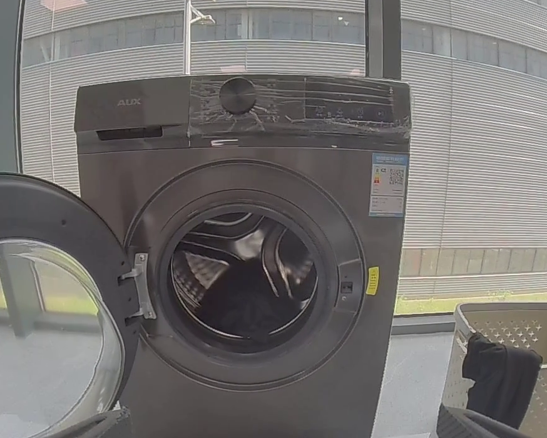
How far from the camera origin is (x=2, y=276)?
0.336 meters

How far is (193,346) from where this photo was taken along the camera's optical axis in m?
0.610

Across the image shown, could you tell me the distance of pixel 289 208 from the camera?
56.2cm

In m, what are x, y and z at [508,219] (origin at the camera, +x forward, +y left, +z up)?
(1.244, -1.035, 0.018)

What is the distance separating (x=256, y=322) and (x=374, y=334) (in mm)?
239

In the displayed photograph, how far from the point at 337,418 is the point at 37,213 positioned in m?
0.696

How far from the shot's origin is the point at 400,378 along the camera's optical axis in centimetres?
98.0

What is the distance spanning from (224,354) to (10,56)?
1.419 m

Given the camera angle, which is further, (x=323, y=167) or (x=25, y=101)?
(x=25, y=101)

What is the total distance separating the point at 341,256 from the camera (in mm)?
579

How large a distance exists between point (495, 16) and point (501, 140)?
53.9 centimetres

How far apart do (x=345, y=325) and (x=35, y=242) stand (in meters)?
0.542

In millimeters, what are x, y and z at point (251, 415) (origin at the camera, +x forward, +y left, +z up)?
(634, 48, -426)

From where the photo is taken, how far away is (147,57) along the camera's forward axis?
1144 millimetres

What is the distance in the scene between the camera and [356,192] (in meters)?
0.551

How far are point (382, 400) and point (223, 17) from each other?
1438mm

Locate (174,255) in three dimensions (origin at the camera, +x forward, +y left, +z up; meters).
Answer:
(0.593, 0.186, -0.067)

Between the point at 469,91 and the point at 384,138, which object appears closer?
the point at 384,138

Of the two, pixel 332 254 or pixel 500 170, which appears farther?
pixel 500 170

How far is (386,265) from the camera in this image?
22.70 inches

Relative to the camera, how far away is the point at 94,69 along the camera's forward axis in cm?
113.9
